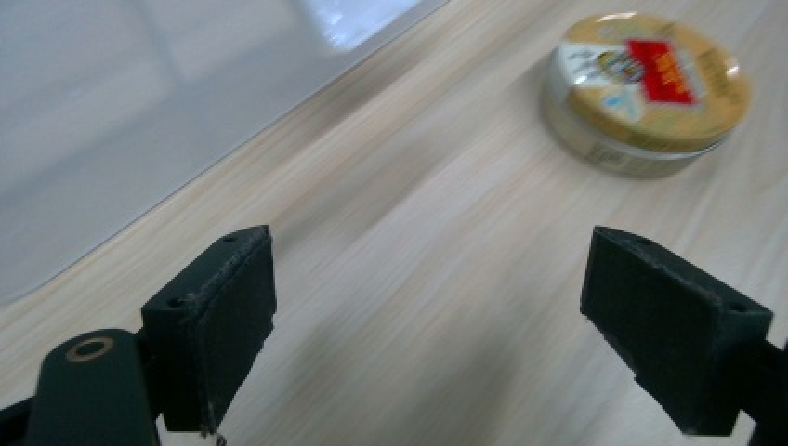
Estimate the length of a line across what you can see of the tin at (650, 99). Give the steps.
Real span ≈ 6.5 cm
Edge pixels: (556, 52), (725, 137)
Apparent span = √((725 - 556)² + (137 - 52)²) = 189 px
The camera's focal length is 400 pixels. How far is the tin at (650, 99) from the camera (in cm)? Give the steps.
Depth = focal length · real span / apparent span = 400 · 6.5 / 189 = 13.8 cm
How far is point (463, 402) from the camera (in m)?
0.12
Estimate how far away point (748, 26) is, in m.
0.21
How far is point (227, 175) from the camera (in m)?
0.15
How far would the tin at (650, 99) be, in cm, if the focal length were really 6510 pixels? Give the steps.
Depth = focal length · real span / apparent span = 6510 · 6.5 / 189 = 223.9 cm
